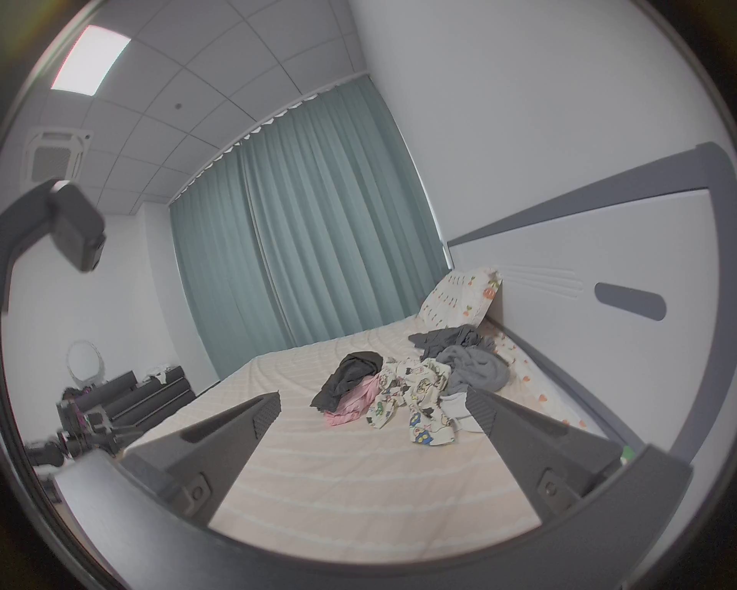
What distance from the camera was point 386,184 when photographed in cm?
160.9

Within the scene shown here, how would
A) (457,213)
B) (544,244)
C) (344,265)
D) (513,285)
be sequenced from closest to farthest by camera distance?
(544,244) < (513,285) < (457,213) < (344,265)

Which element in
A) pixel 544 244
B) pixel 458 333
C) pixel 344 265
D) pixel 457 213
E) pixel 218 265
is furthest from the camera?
pixel 218 265

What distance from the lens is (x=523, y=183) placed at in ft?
1.21

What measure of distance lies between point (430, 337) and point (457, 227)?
66.9 cm

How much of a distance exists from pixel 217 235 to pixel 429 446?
9.021 ft

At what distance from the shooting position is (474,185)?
650 mm

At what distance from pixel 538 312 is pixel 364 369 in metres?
0.59

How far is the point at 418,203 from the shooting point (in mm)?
1586

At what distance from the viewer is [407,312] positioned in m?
1.79

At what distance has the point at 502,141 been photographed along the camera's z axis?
0.37 meters

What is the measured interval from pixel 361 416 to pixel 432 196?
1497 millimetres

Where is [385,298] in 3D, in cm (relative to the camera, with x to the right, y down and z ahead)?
(15.0, 3.0, 176.7)

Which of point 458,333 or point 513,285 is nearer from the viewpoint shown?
point 513,285

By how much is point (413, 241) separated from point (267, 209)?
1498 mm

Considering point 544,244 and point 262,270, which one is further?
point 262,270

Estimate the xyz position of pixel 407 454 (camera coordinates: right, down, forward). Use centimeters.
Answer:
(9.1, 37.2, 38.5)

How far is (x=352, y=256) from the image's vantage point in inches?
68.54

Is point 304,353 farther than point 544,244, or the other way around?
point 304,353

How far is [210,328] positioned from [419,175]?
3060 millimetres

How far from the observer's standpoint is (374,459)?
1.308 ft

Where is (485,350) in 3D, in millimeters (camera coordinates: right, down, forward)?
(394, 183, 597)

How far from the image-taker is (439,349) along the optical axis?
29.25 inches
